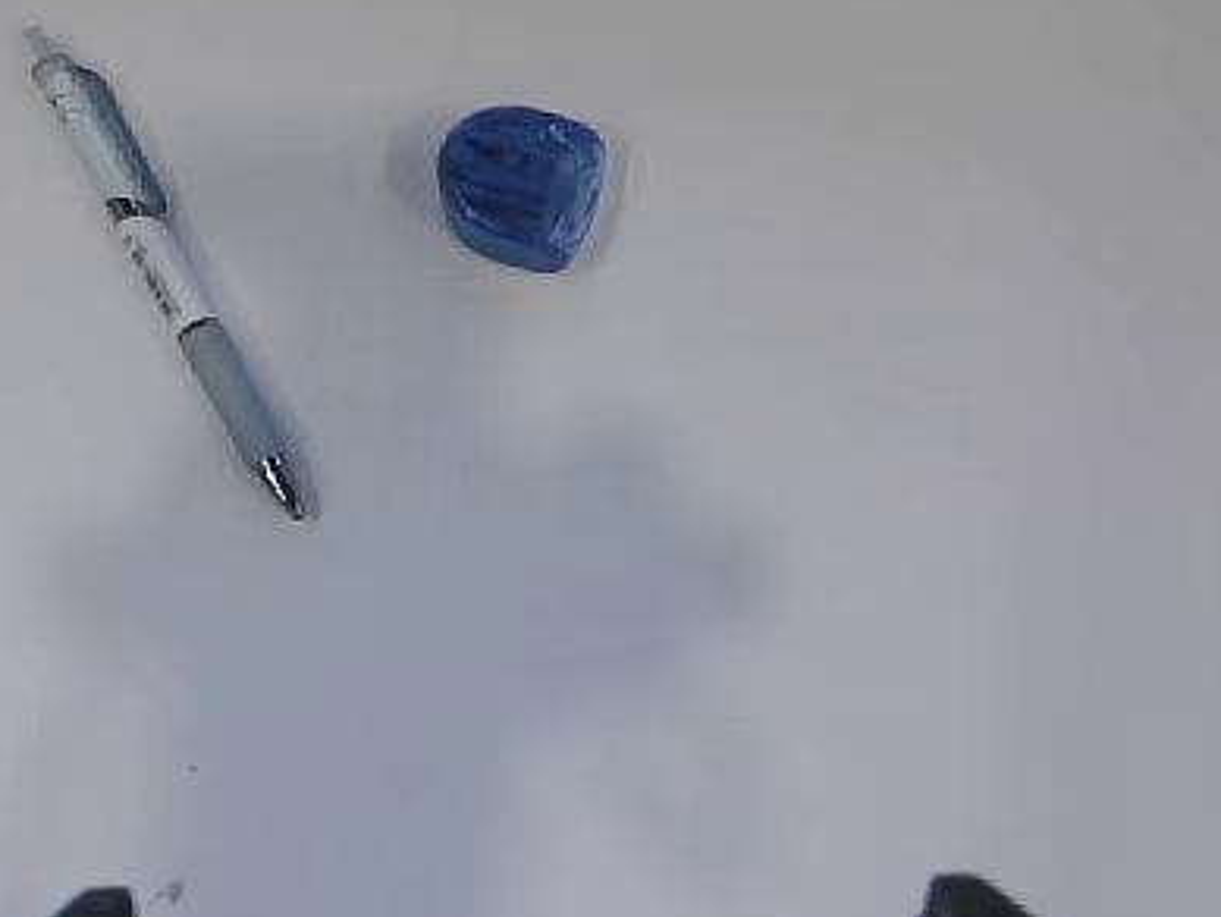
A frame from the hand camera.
Ignore everything else; how wide is the blue pencil sharpener (centimeters)? A rough figure will do.
It's about 4cm across.
What distance separates the blue pencil sharpener from the camera (centimeters)? A rough figure will do.
Depth: 39cm.
If I'm looking through this camera, how far away is the white pen @ <80, 98> (centimeters)? A rough figure will do.
Its depth is about 40cm.
